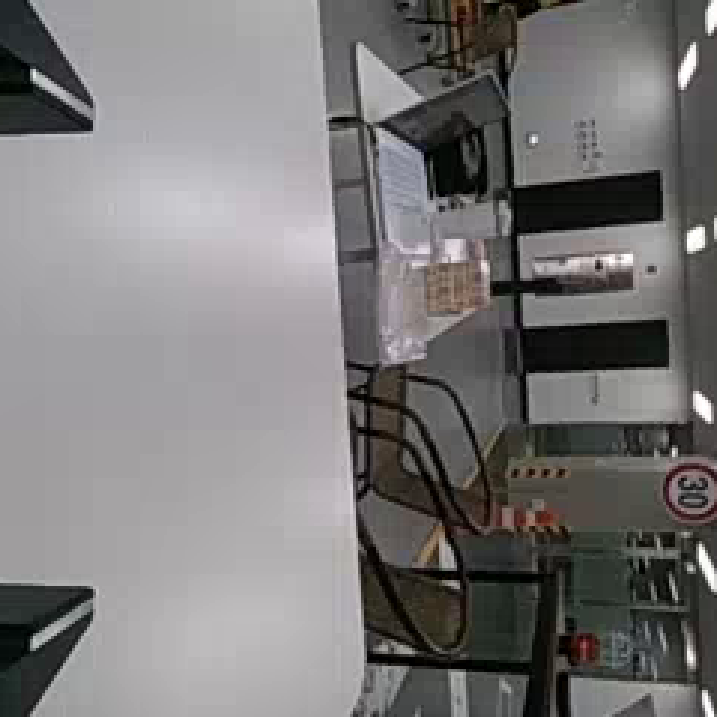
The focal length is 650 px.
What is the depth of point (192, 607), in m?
0.44
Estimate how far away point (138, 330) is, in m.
0.41
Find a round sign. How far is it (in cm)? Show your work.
Position in the image: (697, 491)
Endpoints: (696, 464), (696, 524)
Size in pixels = 524 - 464 = 60 px
True size ≈ 43.3 cm
Depth = focal length × true size / size in pixels = 650 × 43.3 / 60 = 469.1 cm
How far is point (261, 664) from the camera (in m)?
0.52
